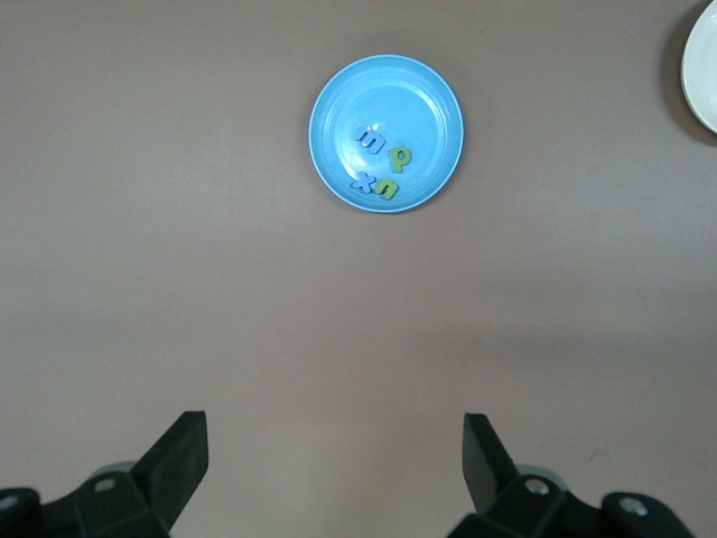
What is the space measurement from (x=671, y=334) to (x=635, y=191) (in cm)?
20.4

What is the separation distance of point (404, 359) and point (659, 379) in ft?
1.16

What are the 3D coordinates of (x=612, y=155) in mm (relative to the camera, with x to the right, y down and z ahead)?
(331, -157, 569)

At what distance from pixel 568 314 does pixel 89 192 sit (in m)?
0.69

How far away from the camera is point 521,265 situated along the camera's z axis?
0.59 metres

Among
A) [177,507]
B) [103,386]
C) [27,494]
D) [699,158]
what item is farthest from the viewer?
[103,386]

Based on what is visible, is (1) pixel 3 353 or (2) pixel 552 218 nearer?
(2) pixel 552 218

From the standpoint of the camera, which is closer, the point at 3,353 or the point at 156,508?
the point at 156,508

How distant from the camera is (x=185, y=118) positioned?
590mm

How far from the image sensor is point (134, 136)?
0.60m

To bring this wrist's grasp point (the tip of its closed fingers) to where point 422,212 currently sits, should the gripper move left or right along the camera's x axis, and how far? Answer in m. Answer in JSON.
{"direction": "right", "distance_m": 0.093}

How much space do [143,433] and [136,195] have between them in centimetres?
34.9

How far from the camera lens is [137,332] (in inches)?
24.64

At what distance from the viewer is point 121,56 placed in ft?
1.92

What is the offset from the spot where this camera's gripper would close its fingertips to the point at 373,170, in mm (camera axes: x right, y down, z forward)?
(26, -199, 415)

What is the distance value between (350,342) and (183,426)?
480 mm

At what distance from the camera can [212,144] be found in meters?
0.59

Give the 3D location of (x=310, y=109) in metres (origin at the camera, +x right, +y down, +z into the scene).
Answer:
(-0.069, -0.221, 0.582)

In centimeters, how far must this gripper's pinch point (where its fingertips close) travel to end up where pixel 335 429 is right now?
49.1

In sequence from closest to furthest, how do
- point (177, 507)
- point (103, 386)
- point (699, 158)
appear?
point (177, 507) < point (699, 158) < point (103, 386)

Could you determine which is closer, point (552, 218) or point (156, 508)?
point (156, 508)

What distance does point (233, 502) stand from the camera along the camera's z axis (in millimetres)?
647

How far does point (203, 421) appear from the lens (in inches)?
5.93

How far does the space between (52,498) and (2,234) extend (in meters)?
0.40

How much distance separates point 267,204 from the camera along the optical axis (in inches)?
23.52

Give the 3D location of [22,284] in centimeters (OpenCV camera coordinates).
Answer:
(-49.3, 1.5, 62.6)

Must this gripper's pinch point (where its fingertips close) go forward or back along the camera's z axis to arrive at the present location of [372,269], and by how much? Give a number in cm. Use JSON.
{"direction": "forward", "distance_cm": 43.6}
